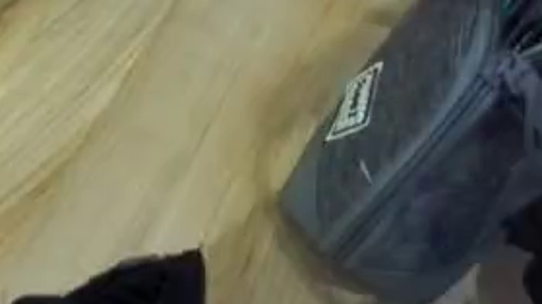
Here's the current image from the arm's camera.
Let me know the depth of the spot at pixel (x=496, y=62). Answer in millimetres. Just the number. 247
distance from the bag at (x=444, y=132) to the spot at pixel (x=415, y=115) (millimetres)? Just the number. 14
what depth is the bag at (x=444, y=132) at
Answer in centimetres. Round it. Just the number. 25
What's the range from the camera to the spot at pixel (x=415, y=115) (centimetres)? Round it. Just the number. 26
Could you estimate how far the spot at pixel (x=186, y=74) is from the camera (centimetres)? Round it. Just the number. 34
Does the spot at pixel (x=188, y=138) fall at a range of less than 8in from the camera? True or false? false
